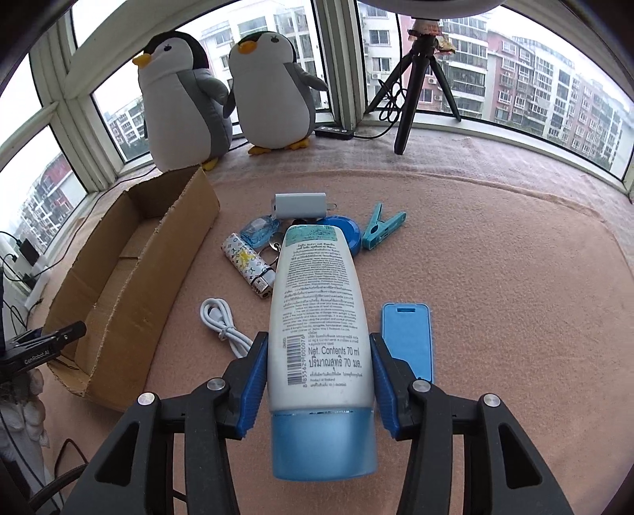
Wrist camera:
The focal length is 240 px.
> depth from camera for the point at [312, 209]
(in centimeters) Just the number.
21.5
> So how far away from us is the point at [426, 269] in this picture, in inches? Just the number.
7.6
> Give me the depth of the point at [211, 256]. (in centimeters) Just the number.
23.9
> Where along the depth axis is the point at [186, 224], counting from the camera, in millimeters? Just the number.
216
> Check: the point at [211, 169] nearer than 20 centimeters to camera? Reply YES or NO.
NO
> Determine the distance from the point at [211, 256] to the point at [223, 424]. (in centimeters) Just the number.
20.6
